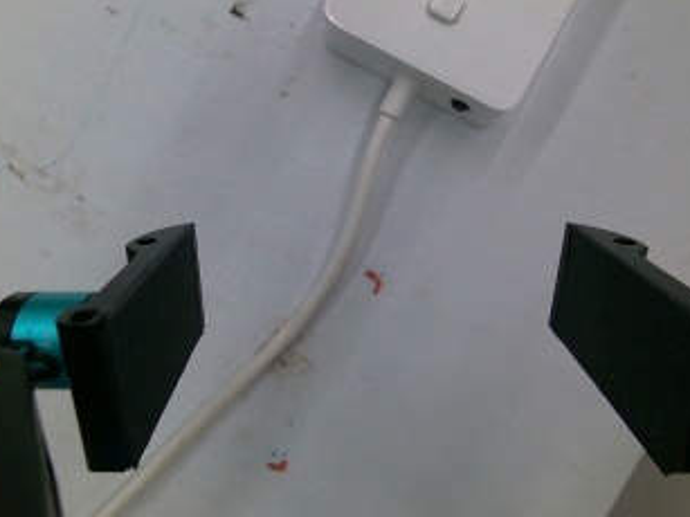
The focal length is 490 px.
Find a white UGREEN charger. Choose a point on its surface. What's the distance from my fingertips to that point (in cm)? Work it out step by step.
Where the fingertips would meet: at (376, 279), depth ≈ 11.4 cm
White UGREEN charger: at (459, 30), depth ≈ 18.8 cm
Ahead = object depth - fingertip depth = 18.8 - 11.4 = 7.4 cm
Right of the fingertips ≈ 3.9 cm
Down from the fingertips ≈ -9.2 cm
Distance = √(ahead² + right² + down²) = √(7.4² + 3.9² + (-9.2)²) = 12.4 cm
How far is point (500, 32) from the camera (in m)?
0.188
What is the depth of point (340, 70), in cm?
21.9
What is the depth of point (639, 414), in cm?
8.2
